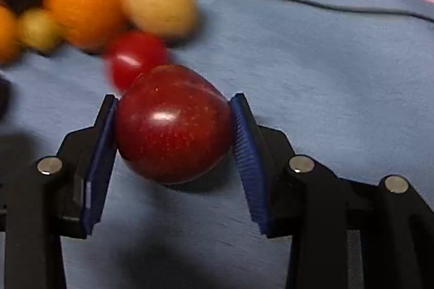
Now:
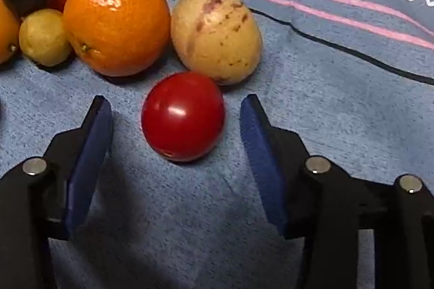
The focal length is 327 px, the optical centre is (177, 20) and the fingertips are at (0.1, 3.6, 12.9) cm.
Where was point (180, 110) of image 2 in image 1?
[126, 57]
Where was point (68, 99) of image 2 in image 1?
[63, 74]
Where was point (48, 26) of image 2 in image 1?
[42, 22]
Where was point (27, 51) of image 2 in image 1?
[28, 43]
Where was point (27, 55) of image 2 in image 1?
[28, 46]
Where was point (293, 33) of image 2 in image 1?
out of view
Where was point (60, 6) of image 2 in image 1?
[49, 6]
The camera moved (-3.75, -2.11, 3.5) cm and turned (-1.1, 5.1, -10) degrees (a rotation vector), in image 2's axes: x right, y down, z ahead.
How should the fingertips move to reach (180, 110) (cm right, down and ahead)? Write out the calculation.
In image 1: (126, 57)
Lens distortion: small
Without the rotation = (126, 57) rotated by (1.1, -5.1, 10) degrees = (91, 39)
Disparity in x = 91 - 180 = -89 px
Pixels from centre = 91 - 177 = -86 px
Depth = (focal length * move right - pixels from centre * move ahead) / disparity = (327 * (-3.75) - (-86) * 3.5) / (-89) = (-1226.25 - (-301)) / (-89) = -925.25 / (-89) = 10.4 cm
Right of the camera = (x - centre x) * depth / focal length = (180 - 177) * 10.4 / 327 = 0.1 cm
Down from the camera = (y - centre y) * depth / focal length = (110 - 20) * 10.4 / 327 = 2.9 cm
Offset = (right, down, depth) - fingertips = (0.1, 2.9, 10.4) - (0.1, 3.6, 12.9) = (0.0, -0.7, -2.5) cm
Between the fingers? maybe
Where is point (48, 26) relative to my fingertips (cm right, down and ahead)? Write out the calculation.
In image 1: (42, 22)
Lens distortion: too large to triangulate
Depth: about 13.5 cm
Right of the camera: about -5.7 cm
Down from the camera: about 0.2 cm
Offset = (right, down, depth) - fingertips = (-5.7, 0.2, 13.5) - (0.1, 3.6, 12.9) = (-5.8, -3.4, 0.6) cm
Between the fingers? no
